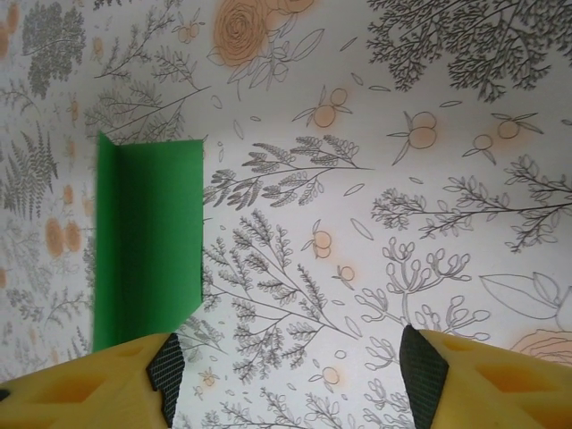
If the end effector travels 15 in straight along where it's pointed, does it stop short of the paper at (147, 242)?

No

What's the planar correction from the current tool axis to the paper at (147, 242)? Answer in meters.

Move the gripper 0.103 m to the left and 0.054 m down.

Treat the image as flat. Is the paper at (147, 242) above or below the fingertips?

The paper at (147, 242) appears above the fingertips in the image.

